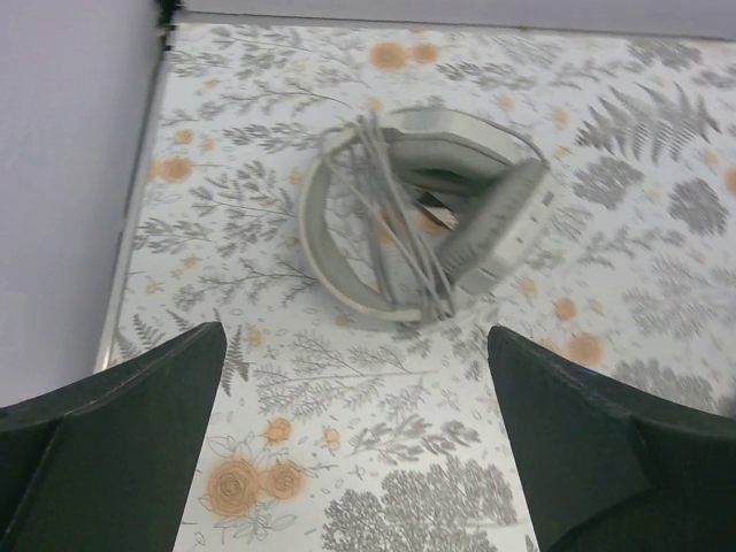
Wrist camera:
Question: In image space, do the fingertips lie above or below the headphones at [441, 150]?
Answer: below

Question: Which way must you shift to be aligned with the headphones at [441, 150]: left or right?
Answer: right

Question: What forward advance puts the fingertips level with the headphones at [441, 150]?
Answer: approx. 22.6 cm

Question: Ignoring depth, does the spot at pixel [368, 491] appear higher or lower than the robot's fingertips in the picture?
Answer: lower

